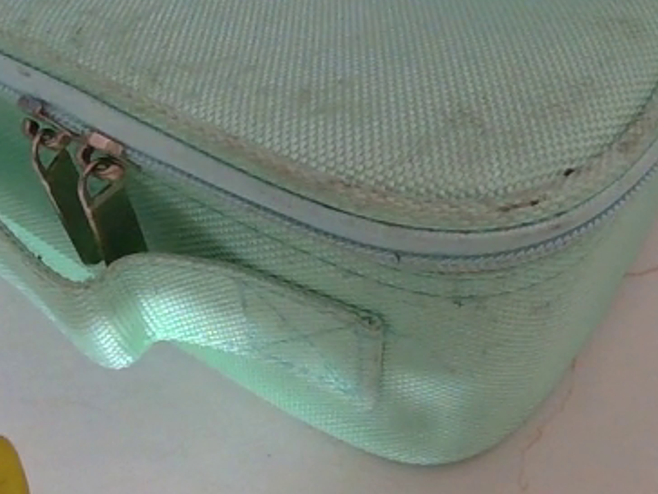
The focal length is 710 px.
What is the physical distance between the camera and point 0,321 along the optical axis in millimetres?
205

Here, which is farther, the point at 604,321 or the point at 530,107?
the point at 604,321

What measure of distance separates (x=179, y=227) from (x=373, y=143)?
0.04 m

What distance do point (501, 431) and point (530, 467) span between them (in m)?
0.01

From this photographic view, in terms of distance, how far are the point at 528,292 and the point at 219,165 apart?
0.06 m

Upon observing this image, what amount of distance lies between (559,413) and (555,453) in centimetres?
1.1

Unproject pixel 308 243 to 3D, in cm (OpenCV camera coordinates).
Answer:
(-0.3, -0.1, 12.4)

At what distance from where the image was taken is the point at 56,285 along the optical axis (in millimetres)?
147

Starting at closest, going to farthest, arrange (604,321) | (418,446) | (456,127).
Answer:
(456,127), (418,446), (604,321)

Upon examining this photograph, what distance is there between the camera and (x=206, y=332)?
0.496 feet

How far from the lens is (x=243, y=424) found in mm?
181

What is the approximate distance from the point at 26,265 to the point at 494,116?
10.1cm

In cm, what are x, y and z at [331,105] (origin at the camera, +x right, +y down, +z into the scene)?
(0.1, -2.5, 12.4)

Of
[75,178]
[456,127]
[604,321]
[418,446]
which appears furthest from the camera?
[604,321]

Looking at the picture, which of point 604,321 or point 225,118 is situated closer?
point 225,118

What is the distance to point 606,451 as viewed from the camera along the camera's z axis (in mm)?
172

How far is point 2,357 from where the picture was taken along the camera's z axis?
19.7cm

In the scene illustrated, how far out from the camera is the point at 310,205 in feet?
0.37

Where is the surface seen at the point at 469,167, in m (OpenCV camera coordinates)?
(0.022, -0.013, 0.111)

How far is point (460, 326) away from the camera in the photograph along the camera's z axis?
12.9 cm

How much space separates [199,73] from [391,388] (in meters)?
0.07

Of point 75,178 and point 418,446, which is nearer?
point 75,178

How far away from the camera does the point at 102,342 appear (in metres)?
0.15
